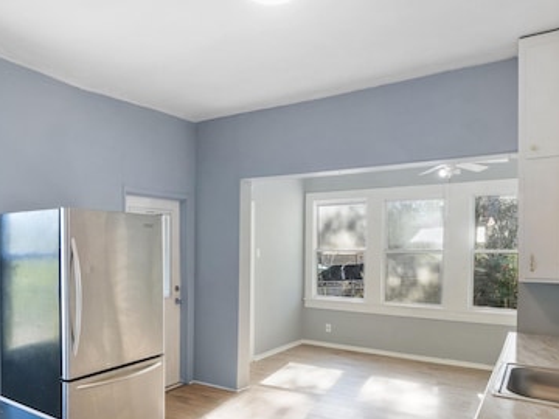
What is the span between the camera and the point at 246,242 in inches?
167

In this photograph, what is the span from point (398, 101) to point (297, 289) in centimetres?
351

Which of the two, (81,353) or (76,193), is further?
(76,193)

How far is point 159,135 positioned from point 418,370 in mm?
3812

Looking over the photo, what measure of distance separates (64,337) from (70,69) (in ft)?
6.19

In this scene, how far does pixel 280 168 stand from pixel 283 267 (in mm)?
2320

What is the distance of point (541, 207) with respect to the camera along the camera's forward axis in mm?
2626

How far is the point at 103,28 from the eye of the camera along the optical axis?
261 cm

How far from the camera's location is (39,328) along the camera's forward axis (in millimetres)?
2536

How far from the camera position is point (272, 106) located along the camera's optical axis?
4053mm

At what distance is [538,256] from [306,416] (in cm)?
216

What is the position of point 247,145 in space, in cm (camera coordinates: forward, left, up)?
(419, 31, 59)

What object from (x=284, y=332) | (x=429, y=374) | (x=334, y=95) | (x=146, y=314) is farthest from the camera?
(x=284, y=332)

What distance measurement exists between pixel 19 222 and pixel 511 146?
3.23 metres

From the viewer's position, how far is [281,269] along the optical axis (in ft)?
19.6

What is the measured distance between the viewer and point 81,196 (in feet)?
10.9

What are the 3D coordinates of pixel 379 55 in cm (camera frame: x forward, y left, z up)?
(305, -66, 102)

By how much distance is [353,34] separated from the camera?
2758mm

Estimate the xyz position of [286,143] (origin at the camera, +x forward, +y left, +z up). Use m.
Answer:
(3.98, -0.05, 0.58)

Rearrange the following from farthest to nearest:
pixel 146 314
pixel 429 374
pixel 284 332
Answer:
1. pixel 284 332
2. pixel 429 374
3. pixel 146 314

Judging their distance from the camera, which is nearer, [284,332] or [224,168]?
[224,168]

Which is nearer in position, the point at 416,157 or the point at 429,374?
the point at 416,157

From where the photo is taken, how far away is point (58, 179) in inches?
124
